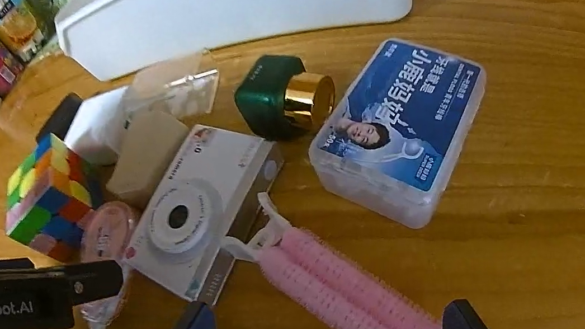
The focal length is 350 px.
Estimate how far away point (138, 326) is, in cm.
16.3
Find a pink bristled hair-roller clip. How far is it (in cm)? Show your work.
Location: (354, 302)
Edges: (318, 318), (357, 265)
Size in pixels = √((357 - 318)² + (318 - 265)²) = 66 px
Real size ≈ 2.6 cm
Depth = focal length × real size / size in pixels = 350 × 2.6 / 66 = 13.8 cm
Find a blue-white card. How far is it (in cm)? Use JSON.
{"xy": [398, 121], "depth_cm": 14.5}
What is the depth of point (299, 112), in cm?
16.7
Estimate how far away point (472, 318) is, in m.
0.09
